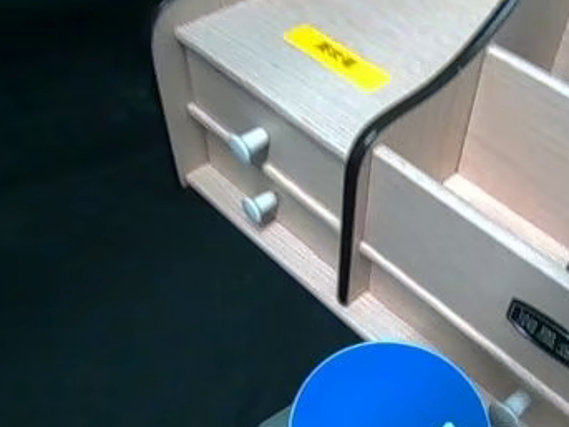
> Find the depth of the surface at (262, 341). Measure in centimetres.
Estimated at 26.8cm.
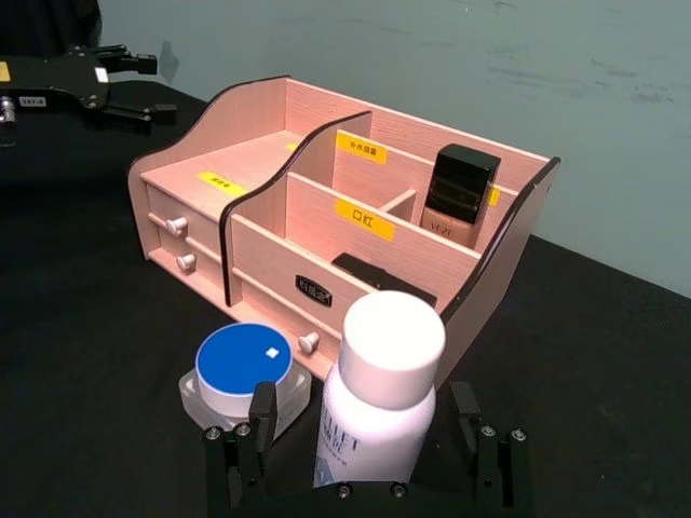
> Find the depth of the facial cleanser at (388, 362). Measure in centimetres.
Estimated at 13.4cm.
